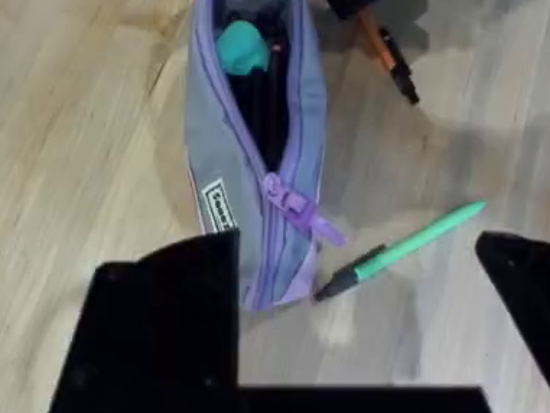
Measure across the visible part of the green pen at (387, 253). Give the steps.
Real size ≈ 14.1 cm
Endpoints: (314, 297), (477, 201)
Size in the image = √((477 − 314)² + (297 − 201)²) = 189 px
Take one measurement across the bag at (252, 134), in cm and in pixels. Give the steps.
Real size ≈ 9.1 cm
Endpoints: (187, 143), (325, 126)
Size in the image = √((325 − 187)² + (143 − 126)²) = 139 px
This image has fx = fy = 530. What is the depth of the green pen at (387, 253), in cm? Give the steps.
Distance from the camera = focal length × real size ÷ size in the image = 530 × 14.1 ÷ 189 = 39.5 cm
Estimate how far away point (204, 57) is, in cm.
30.6
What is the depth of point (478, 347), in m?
0.369
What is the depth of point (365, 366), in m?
0.362
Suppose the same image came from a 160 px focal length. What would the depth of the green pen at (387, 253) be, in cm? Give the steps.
Distance from the camera = focal length × real size ÷ size in the image = 160 × 14.1 ÷ 189 = 11.9 cm
